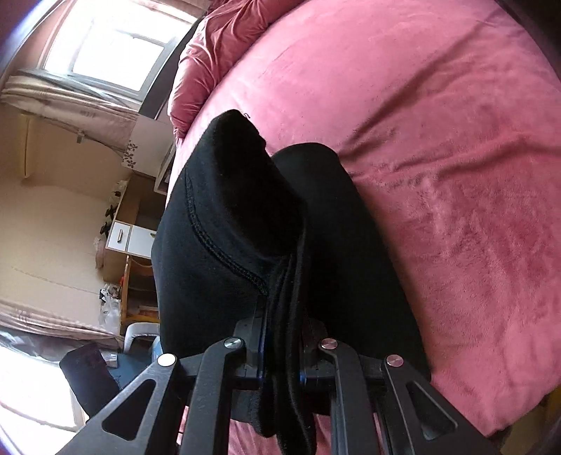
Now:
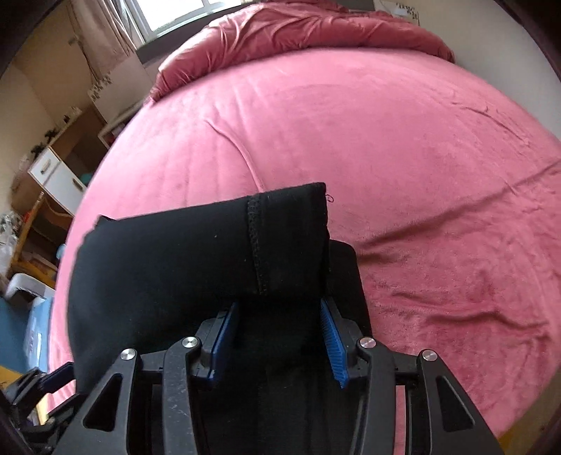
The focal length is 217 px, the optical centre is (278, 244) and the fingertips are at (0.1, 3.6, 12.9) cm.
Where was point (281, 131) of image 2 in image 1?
[270, 101]
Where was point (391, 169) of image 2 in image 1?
[355, 73]
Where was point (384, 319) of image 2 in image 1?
[394, 195]
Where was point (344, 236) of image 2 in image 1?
[332, 144]
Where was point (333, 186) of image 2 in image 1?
[314, 114]
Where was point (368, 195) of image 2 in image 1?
[341, 103]
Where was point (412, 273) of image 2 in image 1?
[406, 141]
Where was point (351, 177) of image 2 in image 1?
[325, 100]
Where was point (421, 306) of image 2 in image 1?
[428, 166]
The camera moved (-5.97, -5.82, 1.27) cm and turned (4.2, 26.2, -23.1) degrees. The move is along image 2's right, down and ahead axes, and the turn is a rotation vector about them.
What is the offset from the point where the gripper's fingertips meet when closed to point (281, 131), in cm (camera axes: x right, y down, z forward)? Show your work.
Match in image 1: (270, 101)
Lens distortion: too large to triangulate
Depth ~ 27.3 cm
Right of the camera ~ 0.5 cm
Down from the camera ~ -15.7 cm
Offset = (right, down, depth) - fingertips = (0.5, -15.7, 27.3) - (0.1, 3.6, 12.9) = (0.4, -19.3, 14.4) cm
Between the fingers? no
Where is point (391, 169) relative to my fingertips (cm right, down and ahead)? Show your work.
Match in image 1: (355, 73)
Lens distortion: too large to triangulate
Depth ~ 19.8 cm
Right of the camera ~ 12.1 cm
Down from the camera ~ -8.0 cm
Offset = (right, down, depth) - fingertips = (12.1, -8.0, 19.8) - (0.1, 3.6, 12.9) = (12.0, -11.6, 6.9) cm
Between the fingers? no
